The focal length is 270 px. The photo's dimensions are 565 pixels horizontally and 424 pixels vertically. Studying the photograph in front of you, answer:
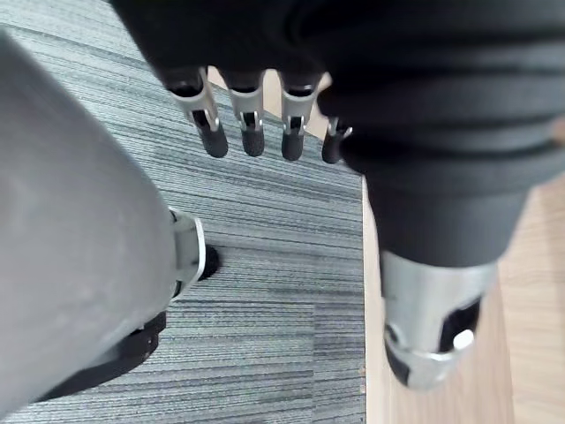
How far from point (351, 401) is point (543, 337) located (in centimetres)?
40.8

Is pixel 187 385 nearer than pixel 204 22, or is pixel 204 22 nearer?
pixel 204 22

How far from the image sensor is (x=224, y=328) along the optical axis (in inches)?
17.20

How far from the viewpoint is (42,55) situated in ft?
1.355

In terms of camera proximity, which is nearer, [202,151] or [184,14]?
[184,14]

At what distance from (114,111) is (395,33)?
1.710 feet

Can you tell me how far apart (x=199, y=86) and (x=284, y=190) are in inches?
16.89

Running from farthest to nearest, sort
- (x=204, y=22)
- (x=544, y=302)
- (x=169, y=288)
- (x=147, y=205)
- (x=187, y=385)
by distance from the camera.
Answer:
(x=544, y=302)
(x=187, y=385)
(x=169, y=288)
(x=147, y=205)
(x=204, y=22)

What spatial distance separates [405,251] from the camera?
0.051m

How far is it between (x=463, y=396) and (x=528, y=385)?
0.497ft

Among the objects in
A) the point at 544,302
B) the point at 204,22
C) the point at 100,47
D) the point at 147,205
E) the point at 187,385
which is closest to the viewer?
the point at 204,22

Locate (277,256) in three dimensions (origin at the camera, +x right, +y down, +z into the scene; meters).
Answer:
(-0.023, 0.070, 0.497)

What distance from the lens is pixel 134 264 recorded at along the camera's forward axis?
8.8 centimetres

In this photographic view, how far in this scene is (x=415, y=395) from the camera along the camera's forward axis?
482 mm

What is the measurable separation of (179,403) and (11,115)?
46.2cm

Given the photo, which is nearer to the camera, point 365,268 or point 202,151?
point 202,151

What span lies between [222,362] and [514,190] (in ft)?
1.544

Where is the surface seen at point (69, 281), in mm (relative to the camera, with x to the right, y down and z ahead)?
(-52, 15, 63)

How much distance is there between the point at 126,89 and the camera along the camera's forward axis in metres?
0.451

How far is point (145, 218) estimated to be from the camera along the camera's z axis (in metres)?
0.094

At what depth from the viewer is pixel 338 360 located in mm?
505

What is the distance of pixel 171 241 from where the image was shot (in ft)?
0.454

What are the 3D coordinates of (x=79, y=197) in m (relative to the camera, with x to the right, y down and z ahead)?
(-0.049, -0.005, 0.063)
